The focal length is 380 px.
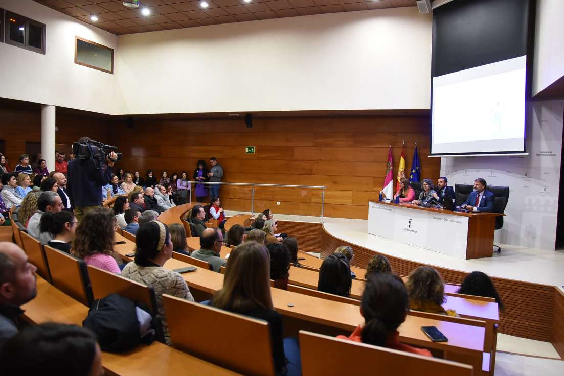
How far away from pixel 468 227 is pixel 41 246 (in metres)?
4.98

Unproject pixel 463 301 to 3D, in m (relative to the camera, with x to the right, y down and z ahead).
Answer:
(1.32, 0.83, 2.73)

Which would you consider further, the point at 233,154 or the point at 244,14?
the point at 233,154

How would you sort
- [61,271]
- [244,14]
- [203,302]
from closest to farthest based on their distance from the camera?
[203,302]
[61,271]
[244,14]

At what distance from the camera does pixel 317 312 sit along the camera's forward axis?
2015mm

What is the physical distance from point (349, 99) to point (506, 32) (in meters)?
3.08

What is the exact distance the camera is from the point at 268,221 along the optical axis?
5746 millimetres

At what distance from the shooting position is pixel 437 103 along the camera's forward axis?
24.2 ft

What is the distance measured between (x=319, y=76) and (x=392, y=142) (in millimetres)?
2324

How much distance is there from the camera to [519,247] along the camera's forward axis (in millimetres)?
6446

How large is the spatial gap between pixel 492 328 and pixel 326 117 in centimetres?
764

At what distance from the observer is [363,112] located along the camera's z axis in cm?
864

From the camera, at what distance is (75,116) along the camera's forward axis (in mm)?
10575

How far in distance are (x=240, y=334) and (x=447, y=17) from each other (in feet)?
24.7

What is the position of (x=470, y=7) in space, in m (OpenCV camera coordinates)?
(3.36, -3.22, 6.75)

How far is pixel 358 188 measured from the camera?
924cm

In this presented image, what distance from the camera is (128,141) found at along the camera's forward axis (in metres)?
11.4

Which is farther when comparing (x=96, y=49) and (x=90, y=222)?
(x=96, y=49)

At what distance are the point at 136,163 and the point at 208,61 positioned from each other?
3.99 m

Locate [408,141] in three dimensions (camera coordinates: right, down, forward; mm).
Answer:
(2961, -1079, 8828)

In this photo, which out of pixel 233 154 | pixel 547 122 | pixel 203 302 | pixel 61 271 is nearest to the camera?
pixel 203 302

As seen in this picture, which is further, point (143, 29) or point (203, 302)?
point (143, 29)

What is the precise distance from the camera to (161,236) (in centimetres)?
208
